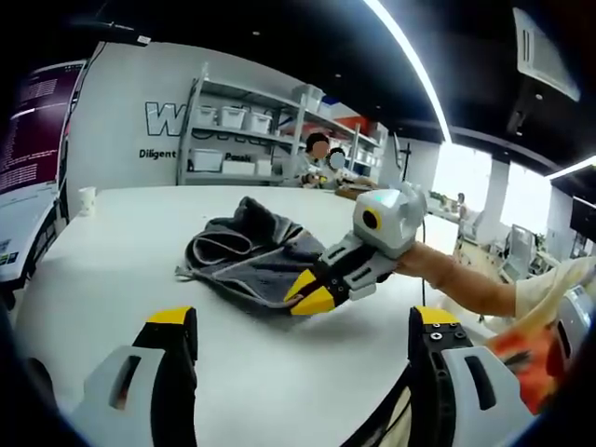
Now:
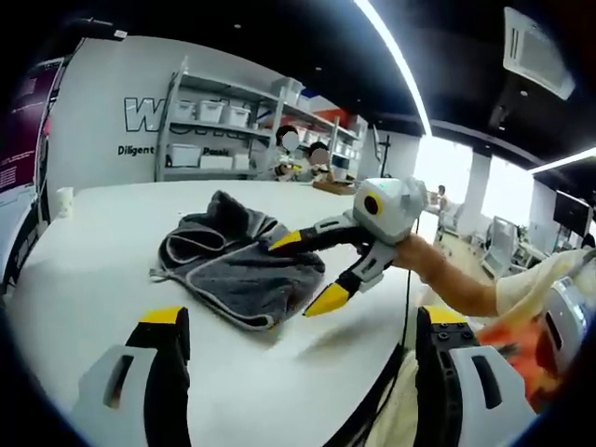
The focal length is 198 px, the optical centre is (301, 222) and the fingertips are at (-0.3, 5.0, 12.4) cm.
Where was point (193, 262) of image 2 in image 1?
[219, 263]
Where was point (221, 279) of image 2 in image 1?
[246, 281]
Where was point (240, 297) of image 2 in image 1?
[265, 298]
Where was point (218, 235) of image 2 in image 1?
[245, 239]
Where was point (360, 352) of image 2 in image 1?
[376, 358]
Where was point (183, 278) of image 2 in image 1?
[210, 279]
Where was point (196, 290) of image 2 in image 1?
[222, 290]
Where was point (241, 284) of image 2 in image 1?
[266, 286]
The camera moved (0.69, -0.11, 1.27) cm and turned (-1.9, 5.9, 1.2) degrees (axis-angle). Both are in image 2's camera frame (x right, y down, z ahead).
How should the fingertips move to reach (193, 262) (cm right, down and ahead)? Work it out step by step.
In image 1: (219, 263)
Lens distortion: too large to triangulate
Depth by eye ≈ 28.4 cm
Right of the camera ≈ -17.7 cm
Down from the camera ≈ 6.4 cm
From the fingertips = (right, down, depth) − fingertips = (-17.7, 6.4, 28.4) − (-0.3, 5.0, 12.4) = (-17.4, 1.4, 16.0) cm
Between the fingers? no
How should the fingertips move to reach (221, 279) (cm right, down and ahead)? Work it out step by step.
In image 1: (246, 281)
Lens distortion: small
Without the rotation = (246, 281) rotated by (1.9, -5.9, -1.2) degrees = (225, 277)
Parallax in x = 225 − 221 = 4 px, too small to triangulate
Depth by eye ≈ 25.1 cm
Right of the camera ≈ -11.2 cm
Down from the camera ≈ 7.9 cm
From the fingertips = (right, down, depth) − fingertips = (-11.2, 7.9, 25.1) − (-0.3, 5.0, 12.4) = (-10.9, 2.9, 12.7) cm
Between the fingers? no
